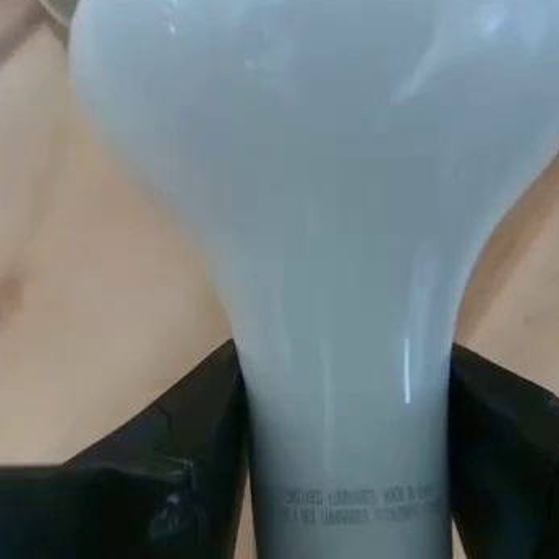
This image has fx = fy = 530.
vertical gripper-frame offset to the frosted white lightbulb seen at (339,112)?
You need 5.1 centimeters up.
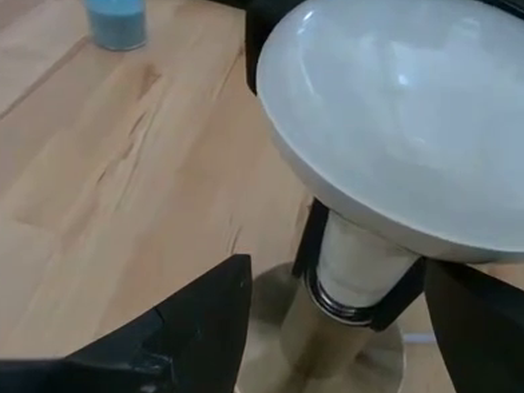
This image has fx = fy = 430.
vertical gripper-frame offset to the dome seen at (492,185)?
You need 3.0 centimeters up.
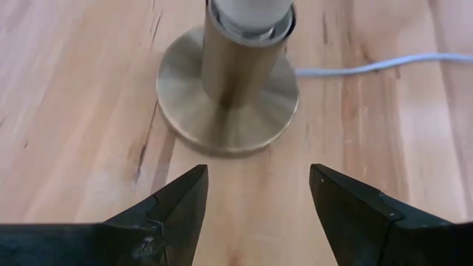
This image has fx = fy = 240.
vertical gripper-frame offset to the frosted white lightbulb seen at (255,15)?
You need 6.9 centimeters up.
